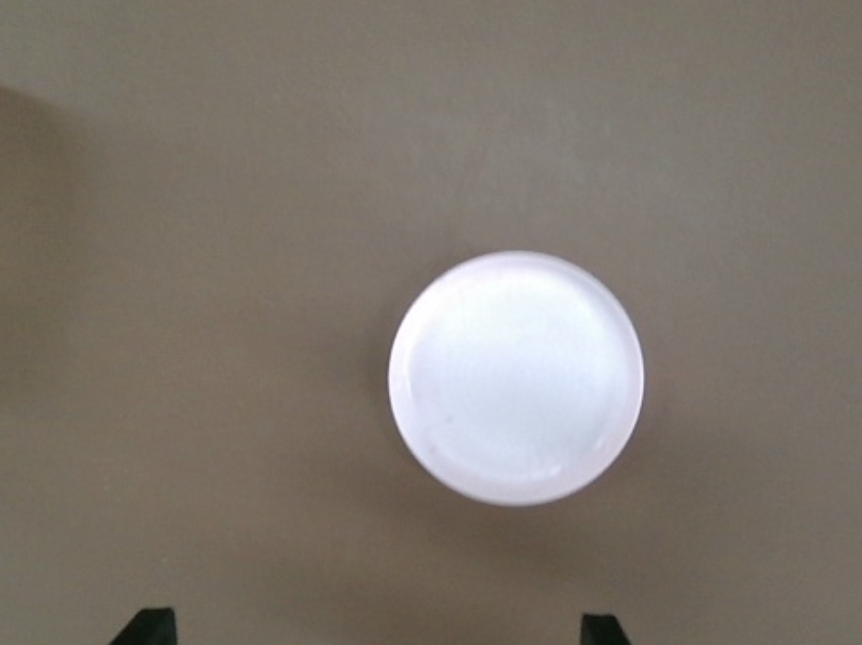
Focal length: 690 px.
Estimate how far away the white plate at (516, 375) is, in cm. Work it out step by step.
Real span ~ 18.5 cm
Edges: (390, 378), (642, 378)
Span in the image = 642 - 390 = 252 px
Depth = focal length * real span / span in the image = 690 * 18.5 / 252 = 50.7 cm
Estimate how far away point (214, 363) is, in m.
0.550
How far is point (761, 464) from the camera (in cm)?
50.8
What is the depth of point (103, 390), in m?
0.566
